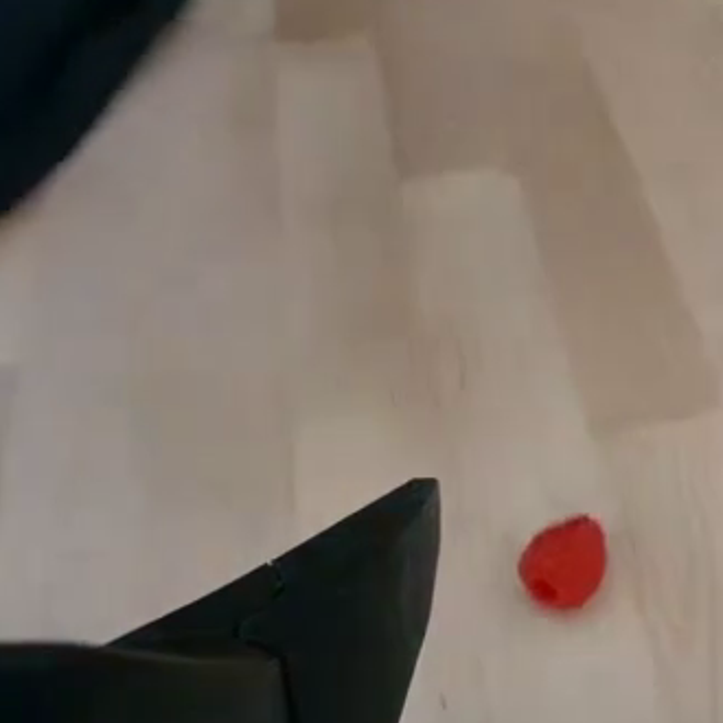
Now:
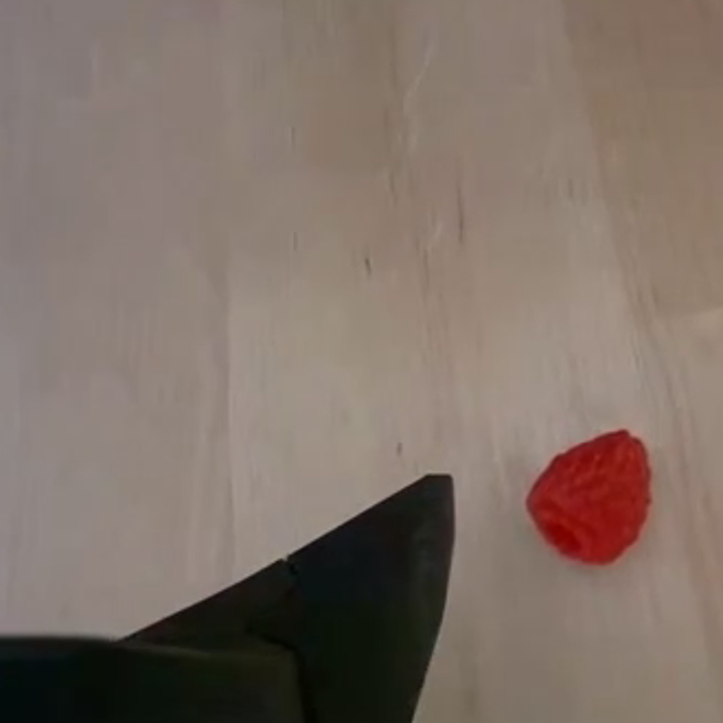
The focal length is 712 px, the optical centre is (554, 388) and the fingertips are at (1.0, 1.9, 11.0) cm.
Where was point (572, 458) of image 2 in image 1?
[547, 534]
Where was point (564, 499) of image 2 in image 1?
[542, 563]
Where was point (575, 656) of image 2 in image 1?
[555, 680]
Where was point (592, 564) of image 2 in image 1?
[565, 608]
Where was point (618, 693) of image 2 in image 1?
[589, 706]
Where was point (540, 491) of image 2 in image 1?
[524, 559]
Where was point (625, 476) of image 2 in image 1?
[586, 545]
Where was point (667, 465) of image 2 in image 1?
[619, 541]
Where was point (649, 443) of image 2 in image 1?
[603, 523]
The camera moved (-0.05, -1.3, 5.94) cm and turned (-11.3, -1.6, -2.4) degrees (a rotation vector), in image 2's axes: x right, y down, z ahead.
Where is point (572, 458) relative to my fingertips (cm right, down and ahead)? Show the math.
Same point in image 1: (547, 534)
Lens distortion: small
With the camera's turn undone = (547, 534) rotated by (11.3, 1.6, 2.4) degrees = (564, 392)
Parallax in y = 392 - 458 = -66 px
Pixels from centre = 392 - 388 = 4 px
Depth = (focal length · move down - pixels from centre · move ahead) / parallax = (712 · (-1.3) - 4 · 5.94) / (-66) = (-925.6 - 23.76) / (-66) = -949.36 / (-66) = 14.4 cm
Right of the camera = (x - centre x) · depth / focal length = (572 - 554) · 14.4 / 712 = 0.4 cm
Down from the camera = (y - centre y) · depth / focal length = (458 - 388) · 14.4 / 712 = 1.4 cm
From the fingertips = (right, down, depth) - fingertips = (0.4, 1.4, 14.4) - (1.0, 1.9, 11.0) = (-0.6, -0.5, 3.4) cm
Between the fingers? no
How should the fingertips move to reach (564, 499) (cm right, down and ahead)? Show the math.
Same point in image 1: (542, 563)
Lens distortion: small
With the camera's turn undone = (542, 563) rotated by (11.3, 1.6, 2.4) degrees = (558, 419)
Parallax in y = 419 - 499 = -80 px
Pixels from centre = 419 - 388 = 31 px
Depth = (focal length · move down - pixels from centre · move ahead) / parallax = (712 · (-1.3) - 31 · 5.94) / (-80) = (-925.6 - 184.14) / (-80) = -1109.74 / (-80) = 13.9 cm
Right of the camera = (x - centre x) · depth / focal length = (564 - 554) · 13.9 / 712 = 0.2 cm
Down from the camera = (y - centre y) · depth / focal length = (499 - 388) · 13.9 / 712 = 2.2 cm
From the fingertips = (right, down, depth) - fingertips = (0.2, 2.2, 13.9) - (1.0, 1.9, 11.0) = (-0.8, 0.3, 2.9) cm
Between the fingers? no
